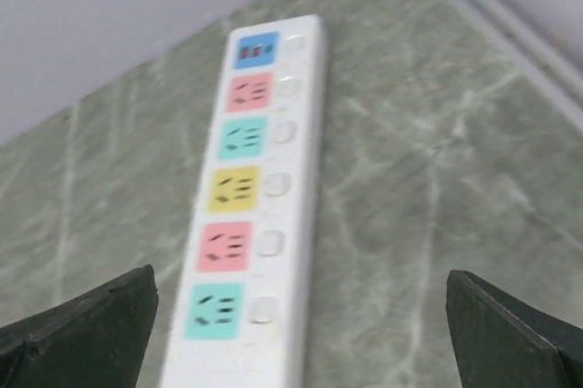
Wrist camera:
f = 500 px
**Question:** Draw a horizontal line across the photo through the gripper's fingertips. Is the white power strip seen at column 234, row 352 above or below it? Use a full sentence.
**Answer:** In the photo, the white power strip seen at column 234, row 352 is below the gripper's fingertips.

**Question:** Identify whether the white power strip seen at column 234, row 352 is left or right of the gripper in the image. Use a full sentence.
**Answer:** The white power strip seen at column 234, row 352 is positioned to the gripper's left.

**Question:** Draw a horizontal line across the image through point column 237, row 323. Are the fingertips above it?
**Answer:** Yes.

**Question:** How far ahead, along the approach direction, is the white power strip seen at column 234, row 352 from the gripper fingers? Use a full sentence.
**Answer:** The forward offset of the white power strip seen at column 234, row 352 from the gripper's fingertips along the gripper's pointing direction is 0.043 m.

